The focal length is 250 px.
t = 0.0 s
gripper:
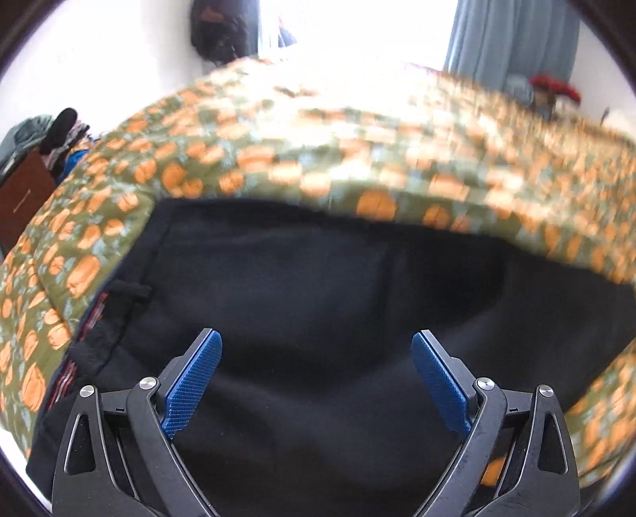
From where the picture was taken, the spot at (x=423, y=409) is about 12 cm away.
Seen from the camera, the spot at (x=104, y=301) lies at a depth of 13 cm.
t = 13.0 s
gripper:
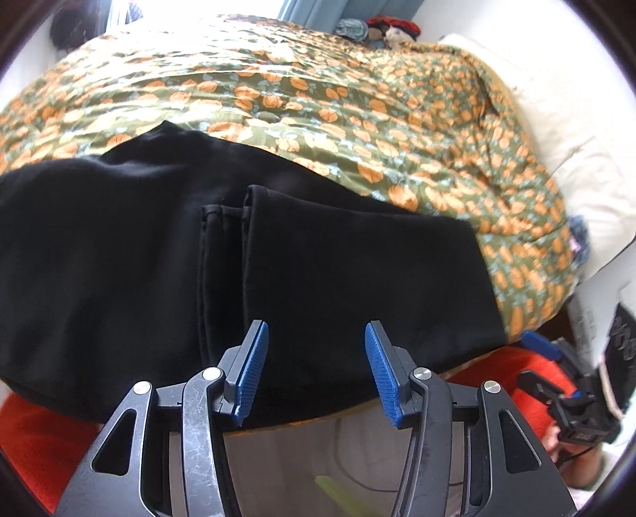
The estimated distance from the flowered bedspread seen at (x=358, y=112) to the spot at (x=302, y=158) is 27 cm.
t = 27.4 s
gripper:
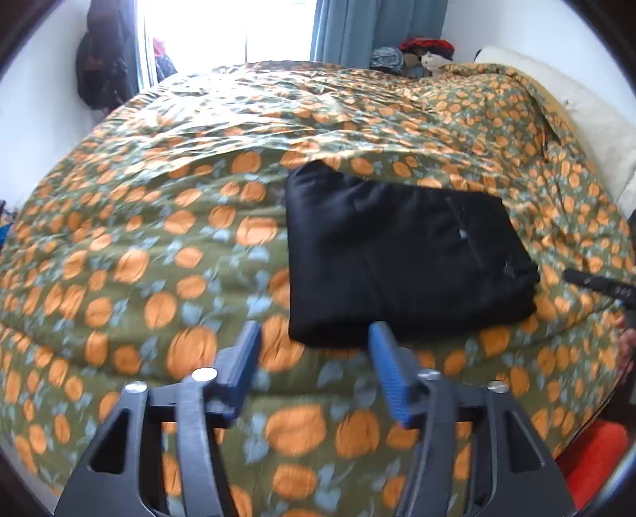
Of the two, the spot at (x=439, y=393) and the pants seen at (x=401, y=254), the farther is the pants seen at (x=401, y=254).
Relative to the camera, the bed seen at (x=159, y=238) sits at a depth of 28 cm.
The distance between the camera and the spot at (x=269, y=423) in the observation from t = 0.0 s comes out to 11 cm.
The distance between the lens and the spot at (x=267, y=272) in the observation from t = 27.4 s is 26 cm.
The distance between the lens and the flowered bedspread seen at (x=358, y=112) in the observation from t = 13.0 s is 44 cm.
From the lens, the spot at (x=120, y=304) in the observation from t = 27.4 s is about 21 cm away.
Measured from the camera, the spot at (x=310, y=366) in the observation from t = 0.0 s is 14 cm away.
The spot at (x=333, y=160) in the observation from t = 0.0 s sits 25 cm from the camera.
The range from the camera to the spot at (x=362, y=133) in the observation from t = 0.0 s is 30 cm.
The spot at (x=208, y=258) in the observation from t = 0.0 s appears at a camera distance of 17 cm.
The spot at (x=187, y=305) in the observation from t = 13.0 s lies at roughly 15 cm from the camera.
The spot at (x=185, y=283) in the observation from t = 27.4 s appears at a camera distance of 24 cm.
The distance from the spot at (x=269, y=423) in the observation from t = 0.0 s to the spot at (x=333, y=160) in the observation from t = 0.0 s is 25 cm.
